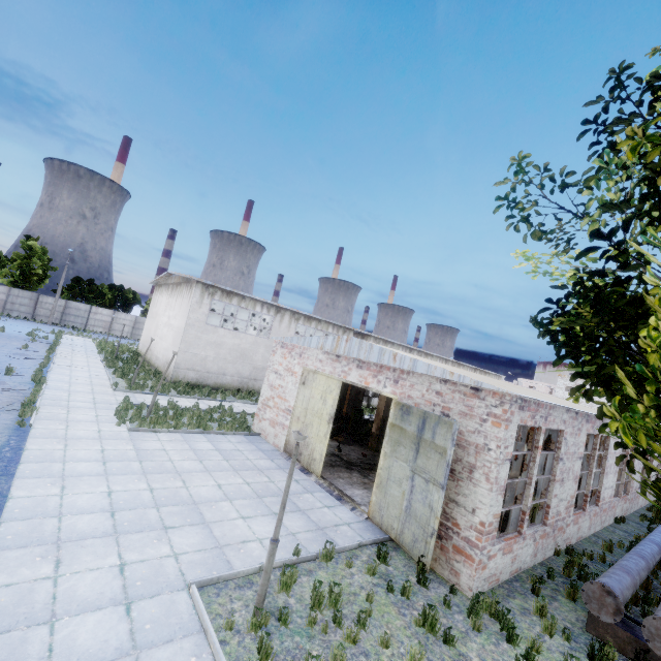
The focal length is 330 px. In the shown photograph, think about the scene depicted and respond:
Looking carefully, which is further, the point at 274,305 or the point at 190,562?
the point at 274,305

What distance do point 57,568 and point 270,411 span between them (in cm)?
1101

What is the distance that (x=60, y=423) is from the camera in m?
12.5

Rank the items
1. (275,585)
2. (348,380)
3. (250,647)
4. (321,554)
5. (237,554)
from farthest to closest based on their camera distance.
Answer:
(348,380) → (321,554) → (237,554) → (275,585) → (250,647)

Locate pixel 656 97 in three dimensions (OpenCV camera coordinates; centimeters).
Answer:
(382, -273, 388)

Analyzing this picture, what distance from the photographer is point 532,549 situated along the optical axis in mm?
10117

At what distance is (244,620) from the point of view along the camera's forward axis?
5852 mm

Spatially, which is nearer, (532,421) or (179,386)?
(532,421)

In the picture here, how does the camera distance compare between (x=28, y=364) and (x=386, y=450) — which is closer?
(x=386, y=450)

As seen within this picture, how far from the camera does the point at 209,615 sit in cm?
579

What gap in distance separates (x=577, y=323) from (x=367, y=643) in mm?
6502

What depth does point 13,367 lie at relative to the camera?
17.7 m

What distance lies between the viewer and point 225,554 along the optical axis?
7457 mm

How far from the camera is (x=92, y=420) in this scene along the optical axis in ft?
44.6

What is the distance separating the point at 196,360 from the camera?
82.9ft

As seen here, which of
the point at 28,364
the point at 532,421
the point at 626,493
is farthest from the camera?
the point at 28,364

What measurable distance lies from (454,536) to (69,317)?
182 ft

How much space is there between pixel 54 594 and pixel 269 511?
517 centimetres

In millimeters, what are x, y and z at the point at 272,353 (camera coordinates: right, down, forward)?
(-3184, 1268, 18031)

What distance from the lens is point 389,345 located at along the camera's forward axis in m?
38.3

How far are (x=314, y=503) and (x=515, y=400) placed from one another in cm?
704

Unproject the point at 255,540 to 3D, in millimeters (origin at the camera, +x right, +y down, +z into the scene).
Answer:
(-1859, 5217, 8203)

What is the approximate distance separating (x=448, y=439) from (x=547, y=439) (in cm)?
4057
